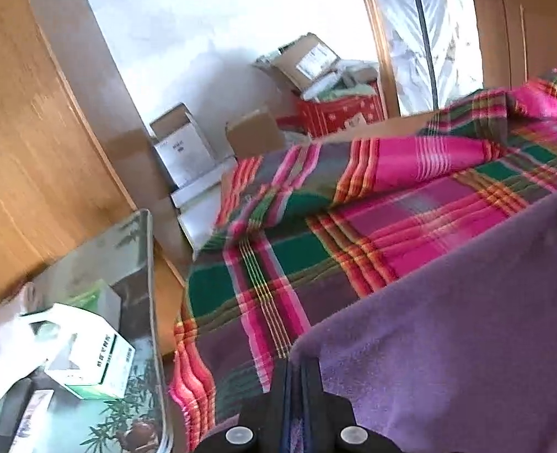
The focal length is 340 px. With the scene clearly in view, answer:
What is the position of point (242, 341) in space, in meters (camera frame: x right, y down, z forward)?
(-0.023, 0.071, 0.199)

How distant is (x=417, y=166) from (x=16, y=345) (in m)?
0.633

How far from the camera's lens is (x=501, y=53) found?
4.486ft

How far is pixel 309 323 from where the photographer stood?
19.8 cm

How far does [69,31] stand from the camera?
0.637 meters

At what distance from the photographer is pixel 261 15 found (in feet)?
3.498

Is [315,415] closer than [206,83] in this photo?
Yes

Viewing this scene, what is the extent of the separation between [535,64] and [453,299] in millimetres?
1737

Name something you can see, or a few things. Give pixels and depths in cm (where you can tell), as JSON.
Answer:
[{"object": "glass-topped side table", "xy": [135, 289]}, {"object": "purple fleece garment", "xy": [521, 361], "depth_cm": 12.0}, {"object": "plaid blanket", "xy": [355, 223], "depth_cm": 26.2}]

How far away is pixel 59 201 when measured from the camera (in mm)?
674

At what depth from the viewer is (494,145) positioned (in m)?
0.290

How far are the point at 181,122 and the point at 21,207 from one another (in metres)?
0.649

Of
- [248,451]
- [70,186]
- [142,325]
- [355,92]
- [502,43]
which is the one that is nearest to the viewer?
[248,451]

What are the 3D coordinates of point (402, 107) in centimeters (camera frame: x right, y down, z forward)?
(65.3, -66.4, 165.8)

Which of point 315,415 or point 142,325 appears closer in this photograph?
point 315,415

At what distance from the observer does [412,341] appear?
133 millimetres

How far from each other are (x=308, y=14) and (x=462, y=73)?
1.088 meters

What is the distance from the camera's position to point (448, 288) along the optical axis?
0.137m
